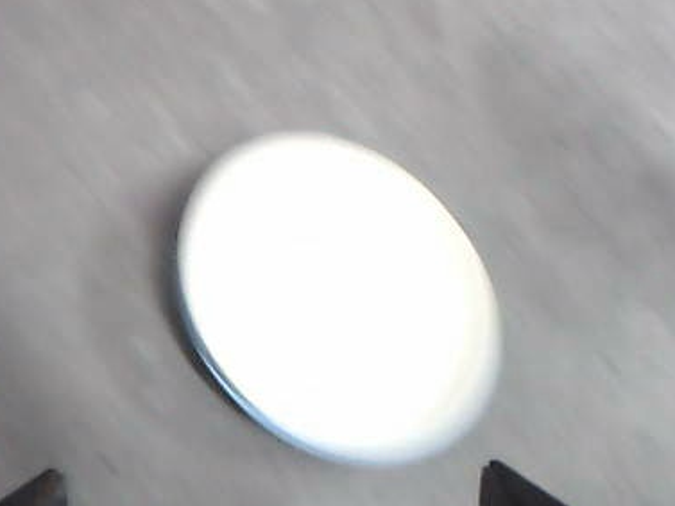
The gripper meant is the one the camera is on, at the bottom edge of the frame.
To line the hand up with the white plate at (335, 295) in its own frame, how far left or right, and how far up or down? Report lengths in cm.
It's 3.5 centimetres to the right and 10.6 centimetres down.
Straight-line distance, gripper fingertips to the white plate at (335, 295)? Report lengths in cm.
About 38.3 centimetres straight-line.
